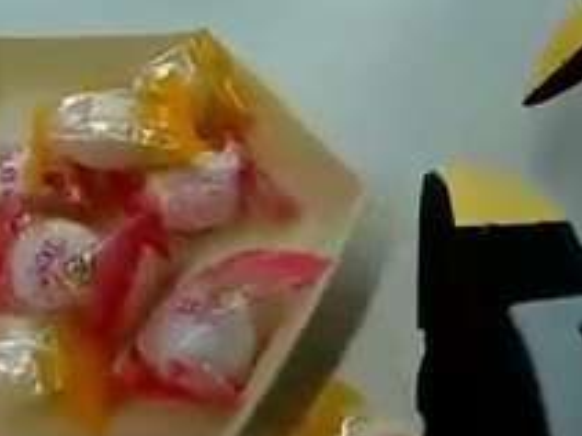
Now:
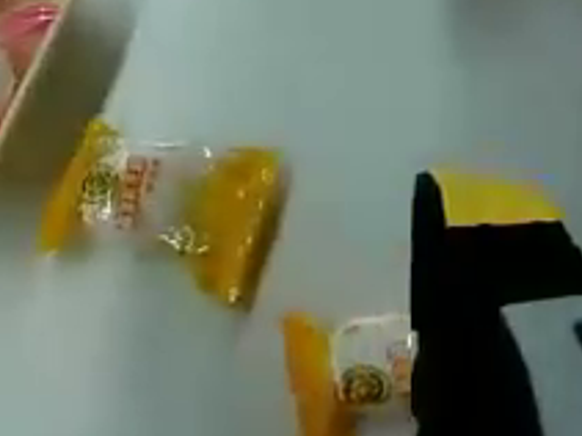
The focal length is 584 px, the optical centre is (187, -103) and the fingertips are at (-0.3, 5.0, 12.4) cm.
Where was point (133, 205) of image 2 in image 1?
out of view
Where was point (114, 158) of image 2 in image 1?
[362, 433]
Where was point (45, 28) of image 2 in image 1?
[306, 288]
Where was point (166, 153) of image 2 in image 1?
[416, 430]
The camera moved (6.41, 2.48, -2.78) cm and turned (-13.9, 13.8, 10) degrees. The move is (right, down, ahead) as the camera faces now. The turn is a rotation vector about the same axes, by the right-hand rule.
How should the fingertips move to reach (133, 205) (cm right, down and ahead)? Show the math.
Same point in image 1: out of view, so can't triangulate
Depth ~ 15.3 cm
Right of the camera ~ -1.6 cm
Down from the camera ~ 9.0 cm
From the fingertips = (right, down, depth) - fingertips = (-1.6, 9.0, 15.3) - (-0.3, 5.0, 12.4) = (-1.3, 4.0, 2.9) cm
Is that point where the fingertips would close? no
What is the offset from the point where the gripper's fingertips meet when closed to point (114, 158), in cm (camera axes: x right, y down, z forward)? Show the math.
Same point in image 1: (362, 433)
Lens distortion: too large to triangulate
Depth ~ 17.1 cm
Right of the camera ~ -2.3 cm
Down from the camera ~ 8.3 cm
From the fingertips = (right, down, depth) - fingertips = (-2.3, 8.3, 17.1) - (-0.3, 5.0, 12.4) = (-2.0, 3.3, 4.7) cm
Is that point where the fingertips would close? no
